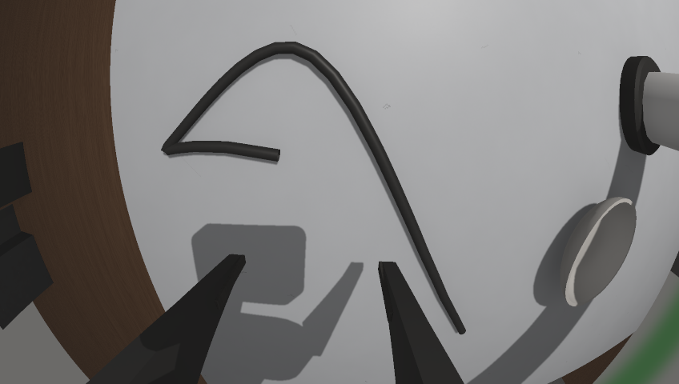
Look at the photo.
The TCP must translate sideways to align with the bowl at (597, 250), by 0.255 m to the right.
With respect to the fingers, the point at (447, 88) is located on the right.
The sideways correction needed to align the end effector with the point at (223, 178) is 0.054 m to the left.
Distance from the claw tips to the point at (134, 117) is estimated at 0.145 m.
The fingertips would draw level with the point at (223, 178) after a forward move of 0.034 m.
